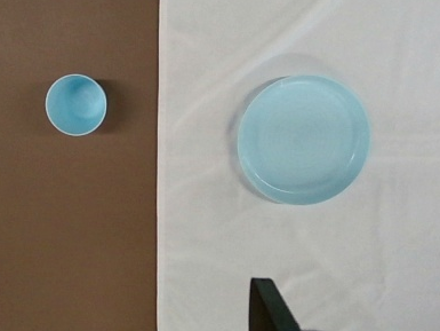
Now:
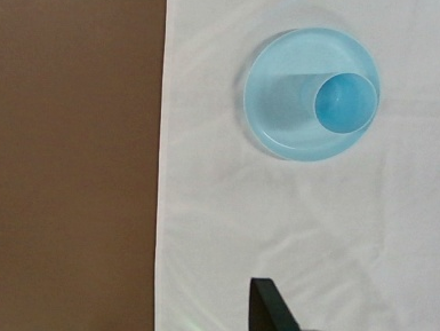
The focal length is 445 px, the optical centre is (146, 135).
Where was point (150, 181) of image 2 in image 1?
[149, 230]
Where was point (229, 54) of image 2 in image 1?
[221, 103]
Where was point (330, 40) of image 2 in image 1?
[319, 86]
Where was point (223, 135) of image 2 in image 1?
[219, 182]
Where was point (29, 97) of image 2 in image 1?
[26, 151]
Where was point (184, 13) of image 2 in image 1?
[176, 65]
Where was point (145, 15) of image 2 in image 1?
[138, 68]
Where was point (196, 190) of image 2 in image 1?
[195, 237]
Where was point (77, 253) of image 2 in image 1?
[78, 305]
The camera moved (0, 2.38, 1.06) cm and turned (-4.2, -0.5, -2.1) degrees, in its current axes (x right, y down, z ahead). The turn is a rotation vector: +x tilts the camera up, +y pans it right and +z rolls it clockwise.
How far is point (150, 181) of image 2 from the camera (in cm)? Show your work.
Match in image 1: (149, 230)
Lens distortion: small
Corrected for the turn = (149, 230) rotated by (4.2, 0.5, 2.1) degrees = (150, 196)
Parallax in y = 196 − 181 = 15 px
Pixels from centre = 196 − 135 = 61 px
Depth = (focal length × move down − pixels from centre × move ahead) / parallax = (445 × 2.38 − 61 × 1.06) / 15 = (1059.1 − 64.66) / 15 = 994.44 / 15 = 66.3 cm
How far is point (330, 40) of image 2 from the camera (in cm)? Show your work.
Match in image 1: (319, 86)
Lens distortion: small
Corrected for the turn = (319, 86) rotated by (4.2, 0.5, 2.1) degrees = (328, 59)
Parallax in y = 59 − 40 = 19 px
Pixels from centre = 59 − 135 = -76 px
Depth = (focal length × move down − pixels from centre × move ahead) / parallax = (445 × 2.38 − (-76) × 1.06) / 19 = (1059.1 − (-80.56)) / 19 = 1139.66 / 19 = 60.0 cm
